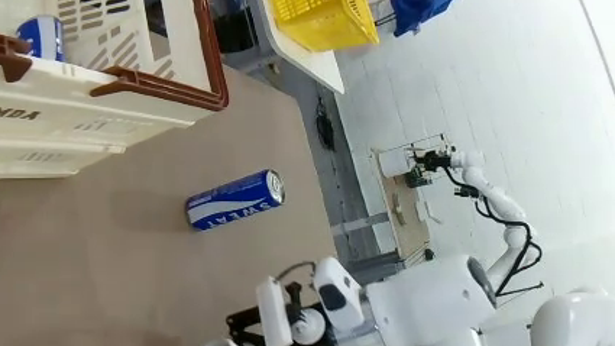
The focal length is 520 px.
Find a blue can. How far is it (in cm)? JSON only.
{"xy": [255, 194], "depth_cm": 69.1}
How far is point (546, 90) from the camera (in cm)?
391.2
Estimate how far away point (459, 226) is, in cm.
424.3
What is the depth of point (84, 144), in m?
0.42
